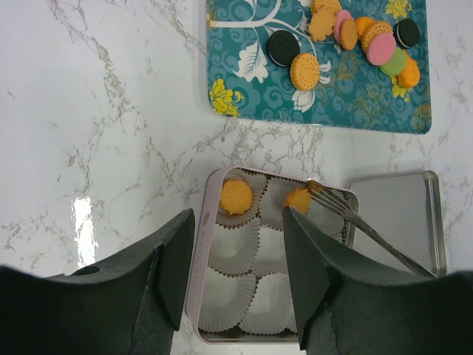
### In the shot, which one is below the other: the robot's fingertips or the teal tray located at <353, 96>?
The robot's fingertips

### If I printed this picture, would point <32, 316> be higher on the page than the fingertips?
No

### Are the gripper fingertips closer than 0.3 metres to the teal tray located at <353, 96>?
No

